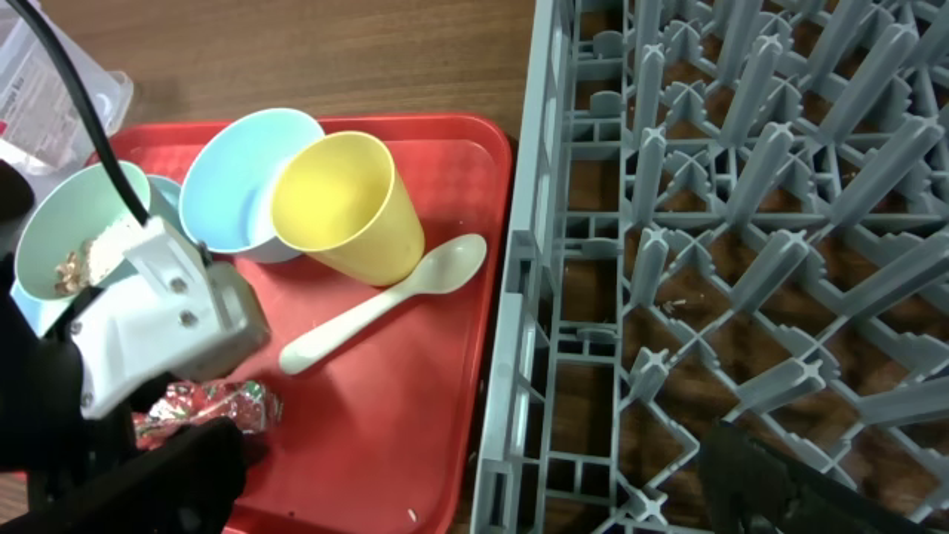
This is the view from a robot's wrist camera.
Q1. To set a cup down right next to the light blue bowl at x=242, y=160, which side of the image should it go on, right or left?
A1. left

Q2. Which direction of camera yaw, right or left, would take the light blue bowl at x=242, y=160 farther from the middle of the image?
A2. right

